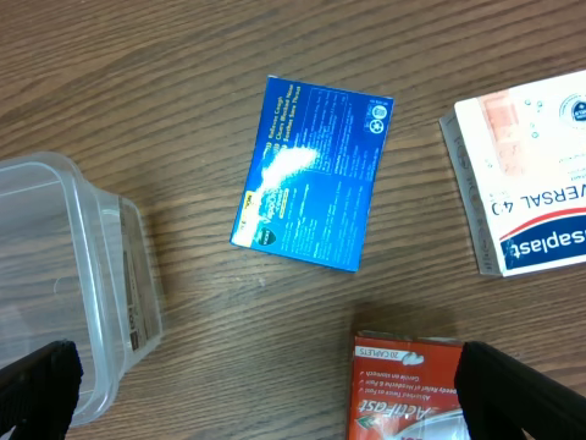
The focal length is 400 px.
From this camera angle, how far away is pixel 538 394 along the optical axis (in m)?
0.070

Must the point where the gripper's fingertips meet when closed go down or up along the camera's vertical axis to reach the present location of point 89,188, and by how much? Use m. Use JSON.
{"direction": "up", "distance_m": 0.050}

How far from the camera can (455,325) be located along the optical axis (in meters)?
0.269

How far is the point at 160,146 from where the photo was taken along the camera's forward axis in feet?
0.939

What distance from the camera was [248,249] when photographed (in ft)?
0.912

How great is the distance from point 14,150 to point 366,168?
267 mm

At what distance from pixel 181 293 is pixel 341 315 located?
0.370 ft

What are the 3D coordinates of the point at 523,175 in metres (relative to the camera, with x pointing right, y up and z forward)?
(0.133, 0.026, 0.239)

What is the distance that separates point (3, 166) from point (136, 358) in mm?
119

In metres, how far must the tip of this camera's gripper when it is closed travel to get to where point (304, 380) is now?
0.191

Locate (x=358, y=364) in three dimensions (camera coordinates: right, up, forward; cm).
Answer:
(3.8, -8.6, 23.8)

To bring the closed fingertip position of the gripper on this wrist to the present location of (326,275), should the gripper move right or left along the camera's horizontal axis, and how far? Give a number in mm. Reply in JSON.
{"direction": "right", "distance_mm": 30}

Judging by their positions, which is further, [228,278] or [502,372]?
[228,278]

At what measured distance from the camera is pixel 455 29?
0.930 ft

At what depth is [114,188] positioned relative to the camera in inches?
11.30

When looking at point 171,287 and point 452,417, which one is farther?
point 171,287

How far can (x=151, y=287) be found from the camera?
26.0 centimetres

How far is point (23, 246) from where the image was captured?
28.4cm

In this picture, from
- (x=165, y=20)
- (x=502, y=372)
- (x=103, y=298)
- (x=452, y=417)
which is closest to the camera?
(x=502, y=372)

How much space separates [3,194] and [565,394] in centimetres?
26.2

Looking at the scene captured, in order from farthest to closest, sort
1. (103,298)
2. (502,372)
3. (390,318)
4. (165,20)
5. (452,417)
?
(165,20) > (390,318) > (452,417) > (103,298) > (502,372)

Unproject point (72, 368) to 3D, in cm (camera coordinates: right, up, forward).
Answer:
(-5.2, -3.5, 9.0)

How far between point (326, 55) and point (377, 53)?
0.118 feet

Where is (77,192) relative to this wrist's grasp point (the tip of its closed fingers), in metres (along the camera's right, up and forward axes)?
(-0.095, 0.047, 0.086)

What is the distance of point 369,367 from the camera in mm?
238

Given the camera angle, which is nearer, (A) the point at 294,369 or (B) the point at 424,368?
(B) the point at 424,368

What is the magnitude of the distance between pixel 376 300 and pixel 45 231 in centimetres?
24.7
